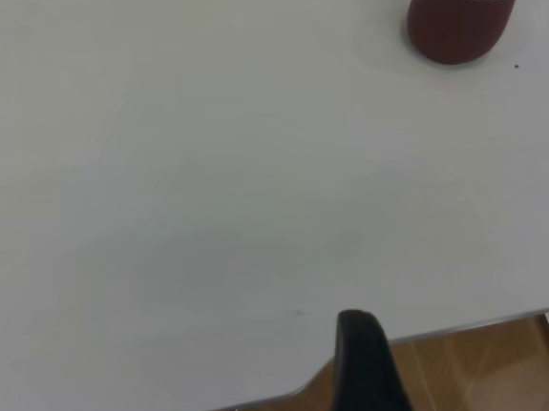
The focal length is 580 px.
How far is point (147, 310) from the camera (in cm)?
48.7
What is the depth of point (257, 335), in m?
0.48
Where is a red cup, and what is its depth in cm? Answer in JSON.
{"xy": [462, 18], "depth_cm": 53.8}
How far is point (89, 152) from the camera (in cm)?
55.3
